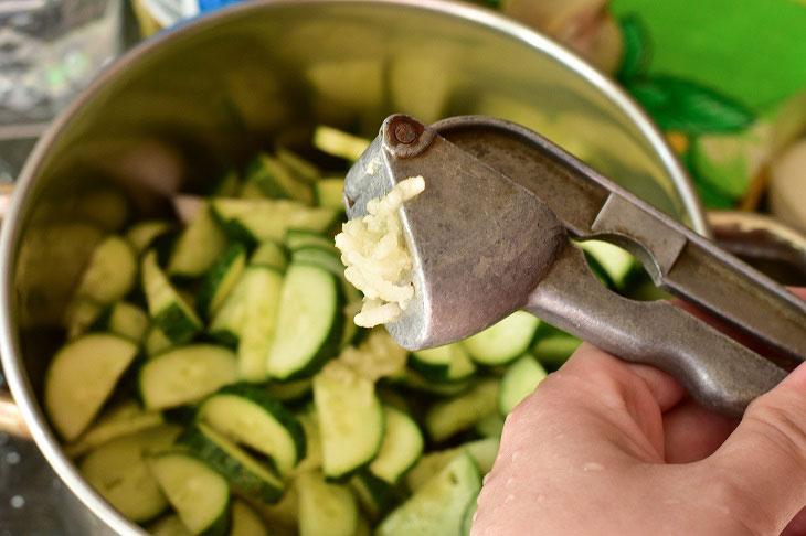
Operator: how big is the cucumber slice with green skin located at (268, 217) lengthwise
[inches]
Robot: approx. 1.9 in
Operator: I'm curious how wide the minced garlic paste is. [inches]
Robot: approx. 0.8 in
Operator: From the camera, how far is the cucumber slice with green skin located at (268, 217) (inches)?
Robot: approx. 17.8 in
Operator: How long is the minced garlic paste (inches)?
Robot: approx. 1.4 in
